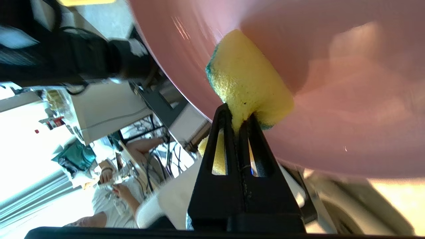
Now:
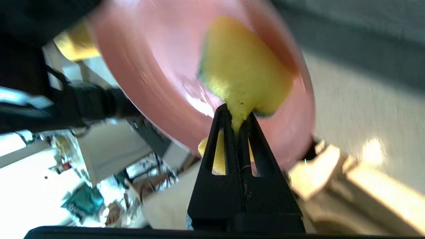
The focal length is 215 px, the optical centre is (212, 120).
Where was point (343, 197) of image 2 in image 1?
[337, 180]
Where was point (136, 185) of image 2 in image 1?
[129, 146]
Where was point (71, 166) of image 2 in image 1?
[63, 123]
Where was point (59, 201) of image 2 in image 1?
[51, 155]
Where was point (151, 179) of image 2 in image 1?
[144, 142]
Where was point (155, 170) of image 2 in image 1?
[149, 134]
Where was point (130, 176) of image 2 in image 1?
[124, 138]
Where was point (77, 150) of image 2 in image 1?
[70, 107]
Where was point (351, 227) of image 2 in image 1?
[341, 209]
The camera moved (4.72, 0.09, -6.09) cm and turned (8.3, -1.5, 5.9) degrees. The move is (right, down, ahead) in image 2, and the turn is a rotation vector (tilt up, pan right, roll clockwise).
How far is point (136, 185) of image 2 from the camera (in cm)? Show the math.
Same point in image 1: (129, 146)
Lens distortion: small
Without the rotation = (129, 146) rotated by (-8.3, 1.5, -5.9) degrees = (138, 186)
Shift in x = 138 - 136 = 2 px, too small to triangulate
Estimated depth ≈ 200.2 cm
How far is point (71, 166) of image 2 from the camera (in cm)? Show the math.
Same point in image 1: (63, 123)
Lens distortion: small
Without the rotation = (63, 123) rotated by (-8.3, 1.5, -5.9) degrees = (71, 169)
Shift in y = 169 - 166 = 3 px, too small to triangulate
Estimated depth ≈ 156.9 cm
